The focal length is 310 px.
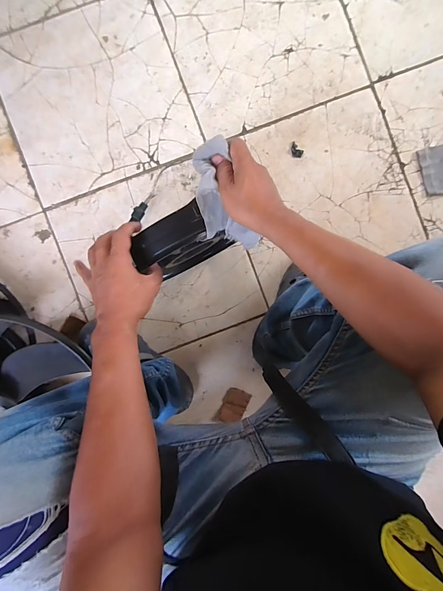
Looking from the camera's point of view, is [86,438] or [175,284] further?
[175,284]

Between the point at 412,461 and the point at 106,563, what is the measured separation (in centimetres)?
32.5

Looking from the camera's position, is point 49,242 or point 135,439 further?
point 49,242

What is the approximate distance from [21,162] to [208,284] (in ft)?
1.656

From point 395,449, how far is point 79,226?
0.720m

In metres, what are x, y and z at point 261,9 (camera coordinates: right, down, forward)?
(0.090, -0.637, 0.687)

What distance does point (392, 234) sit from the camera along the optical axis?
71.5 cm

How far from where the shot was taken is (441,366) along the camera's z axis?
245mm

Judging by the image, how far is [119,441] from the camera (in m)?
0.314

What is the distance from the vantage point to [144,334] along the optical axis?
711 millimetres

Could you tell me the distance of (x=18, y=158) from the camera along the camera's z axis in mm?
700

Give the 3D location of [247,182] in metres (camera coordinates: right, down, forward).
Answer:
(0.030, -0.131, 0.358)

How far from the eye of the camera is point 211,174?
0.387m

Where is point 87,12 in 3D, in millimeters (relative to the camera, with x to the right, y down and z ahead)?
(-295, -622, 680)

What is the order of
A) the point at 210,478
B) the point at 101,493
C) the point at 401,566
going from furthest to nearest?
the point at 210,478 → the point at 101,493 → the point at 401,566

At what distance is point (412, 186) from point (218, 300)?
0.516 meters

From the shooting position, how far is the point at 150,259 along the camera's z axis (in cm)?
42.8

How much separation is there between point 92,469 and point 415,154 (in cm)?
85.4

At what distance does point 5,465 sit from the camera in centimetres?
29.6

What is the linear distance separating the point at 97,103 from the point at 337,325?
704mm

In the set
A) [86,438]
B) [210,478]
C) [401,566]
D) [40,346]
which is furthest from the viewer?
[40,346]

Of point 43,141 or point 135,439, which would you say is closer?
point 135,439

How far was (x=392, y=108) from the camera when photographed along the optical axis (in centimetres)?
70.0
